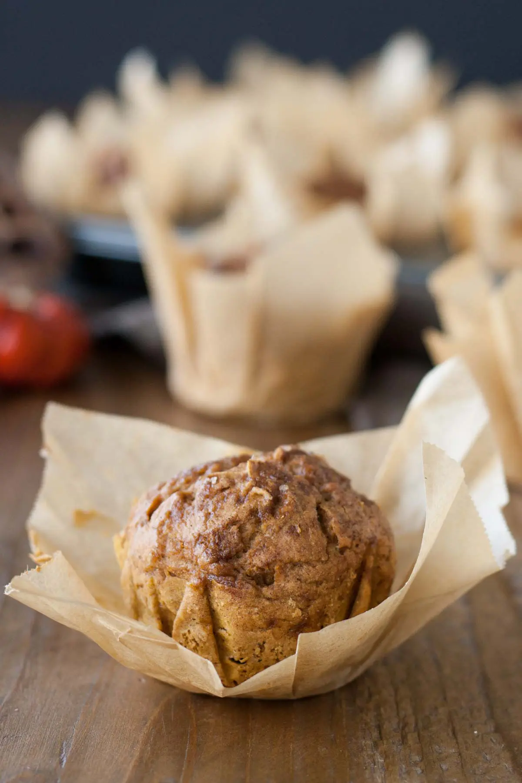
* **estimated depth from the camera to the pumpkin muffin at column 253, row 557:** 330 mm
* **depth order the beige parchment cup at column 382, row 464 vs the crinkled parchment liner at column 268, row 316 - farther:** the crinkled parchment liner
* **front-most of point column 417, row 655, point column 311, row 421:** point column 417, row 655
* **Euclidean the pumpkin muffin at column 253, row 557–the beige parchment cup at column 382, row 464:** 65 mm
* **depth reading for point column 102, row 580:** 366 mm
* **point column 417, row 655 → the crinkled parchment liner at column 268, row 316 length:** 190 mm
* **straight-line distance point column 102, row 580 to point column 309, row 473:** 62 mm
